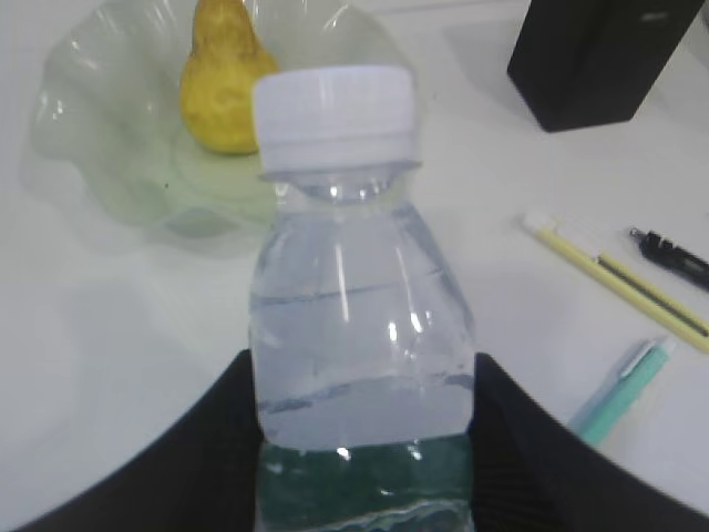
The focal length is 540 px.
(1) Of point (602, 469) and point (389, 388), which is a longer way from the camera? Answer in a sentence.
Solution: Of point (602, 469) and point (389, 388), the camera is farther from point (389, 388).
